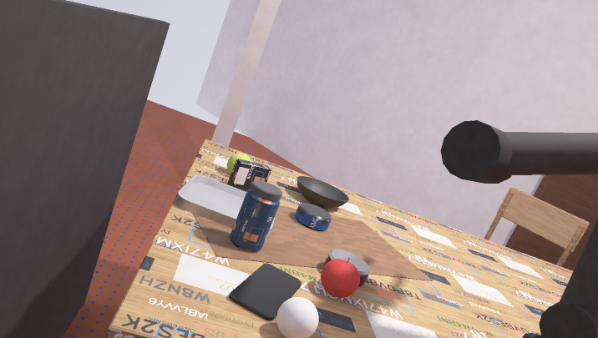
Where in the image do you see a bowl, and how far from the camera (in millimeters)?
(322, 190), 1348 millimeters

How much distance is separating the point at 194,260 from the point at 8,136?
30.7 cm

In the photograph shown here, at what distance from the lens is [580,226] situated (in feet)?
7.674

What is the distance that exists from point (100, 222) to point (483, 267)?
1147mm

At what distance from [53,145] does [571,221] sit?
8.051 feet

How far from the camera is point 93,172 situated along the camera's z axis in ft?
3.578

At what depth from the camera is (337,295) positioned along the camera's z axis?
0.764m

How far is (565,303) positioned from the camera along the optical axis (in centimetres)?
79.9

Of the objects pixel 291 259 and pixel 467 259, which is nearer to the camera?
pixel 291 259

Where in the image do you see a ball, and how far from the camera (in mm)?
(297, 319), 588 mm

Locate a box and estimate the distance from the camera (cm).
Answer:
(247, 174), 109.6 cm

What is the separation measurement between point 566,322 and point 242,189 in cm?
71.1

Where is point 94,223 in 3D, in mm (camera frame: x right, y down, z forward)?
(-588, 157, 1312)

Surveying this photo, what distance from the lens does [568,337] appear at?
2.565 ft

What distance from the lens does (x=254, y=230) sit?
0.799m

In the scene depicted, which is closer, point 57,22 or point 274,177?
point 57,22

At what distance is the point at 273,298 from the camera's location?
0.682 meters

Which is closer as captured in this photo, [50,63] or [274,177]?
[50,63]

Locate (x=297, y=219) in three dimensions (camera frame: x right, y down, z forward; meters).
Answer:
(-0.003, 0.119, 1.064)

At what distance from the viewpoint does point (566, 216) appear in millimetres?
2393

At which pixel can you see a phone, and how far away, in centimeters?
[265,291], 69.1 centimeters
